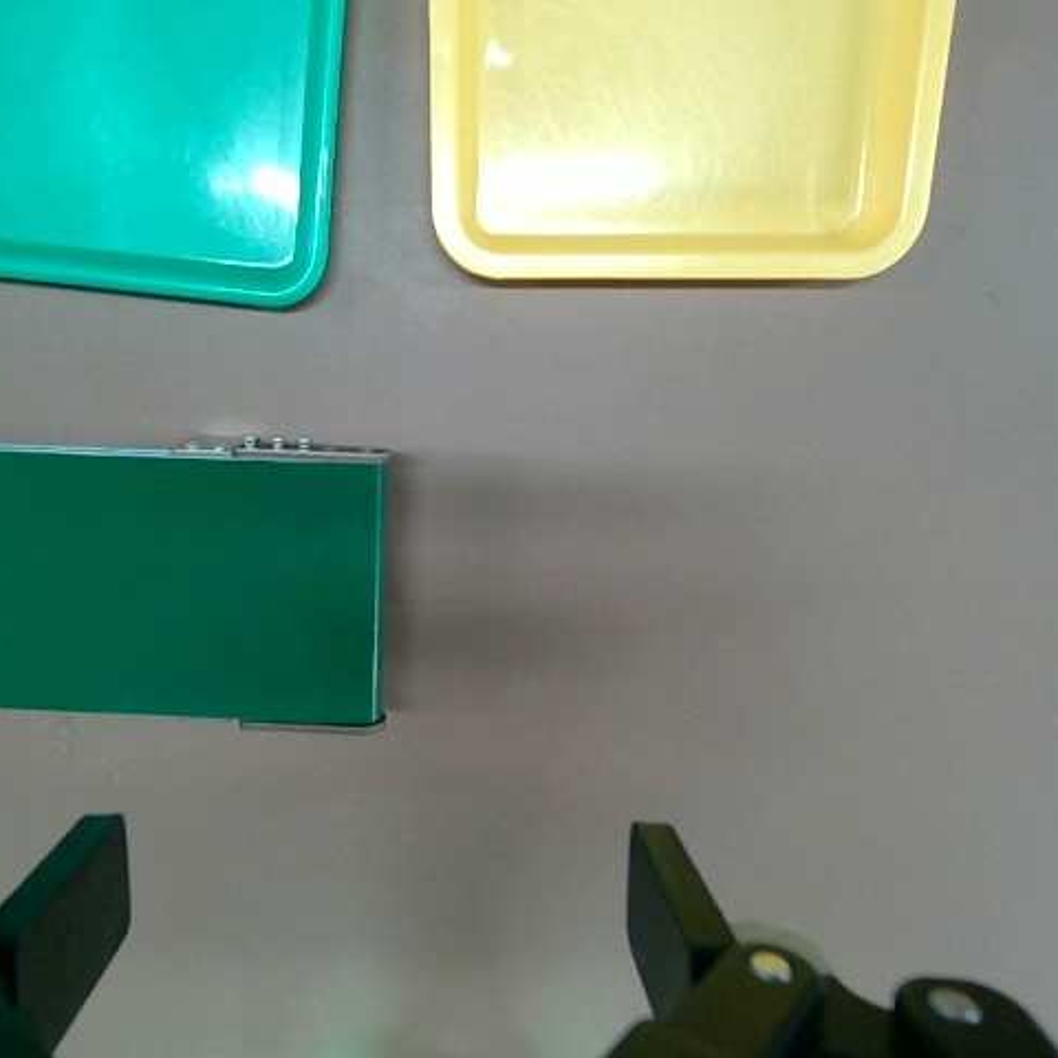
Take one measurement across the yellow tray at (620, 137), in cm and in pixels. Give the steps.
Physical size ~ 26.5 cm
Edge pixels: (433, 139), (935, 139)
Size in pixels = 935 - 433 = 502 px
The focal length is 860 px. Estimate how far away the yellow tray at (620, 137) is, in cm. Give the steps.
Distance from the camera = focal length * physical size / size in pixels = 860 * 26.5 / 502 = 45.4 cm
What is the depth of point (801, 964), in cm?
10.4
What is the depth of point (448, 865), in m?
0.580
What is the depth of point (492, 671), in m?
0.546
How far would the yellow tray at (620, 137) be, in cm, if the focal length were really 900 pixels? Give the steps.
Distance from the camera = focal length * physical size / size in pixels = 900 * 26.5 / 502 = 47.5 cm
